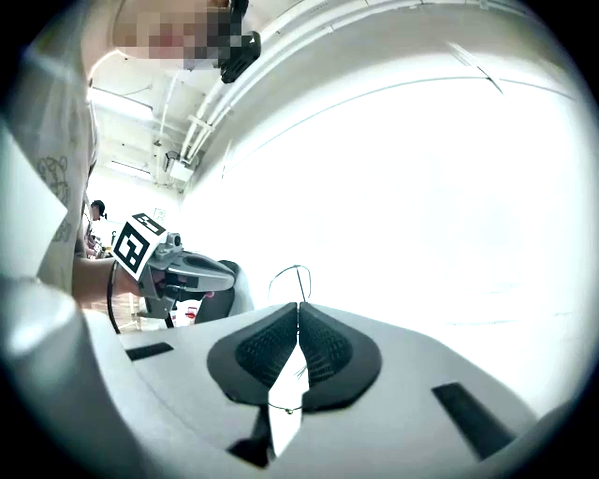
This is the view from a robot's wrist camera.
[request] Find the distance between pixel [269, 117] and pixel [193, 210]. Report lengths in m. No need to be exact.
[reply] 2.37 m
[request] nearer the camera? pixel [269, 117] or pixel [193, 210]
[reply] Pixel [269, 117]
